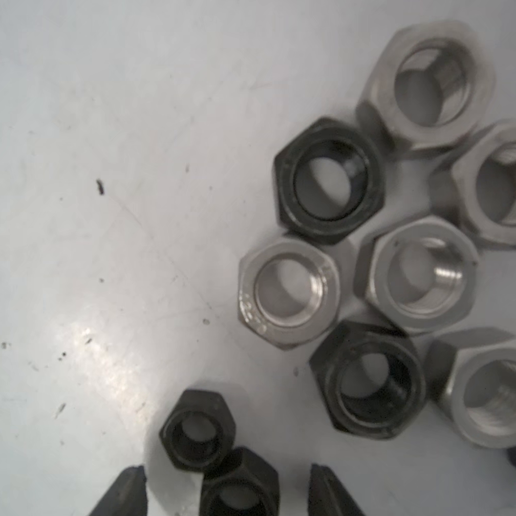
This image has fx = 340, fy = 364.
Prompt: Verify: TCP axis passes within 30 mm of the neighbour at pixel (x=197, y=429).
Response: Yes

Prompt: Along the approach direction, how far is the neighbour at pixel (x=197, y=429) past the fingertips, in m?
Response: 0.006 m

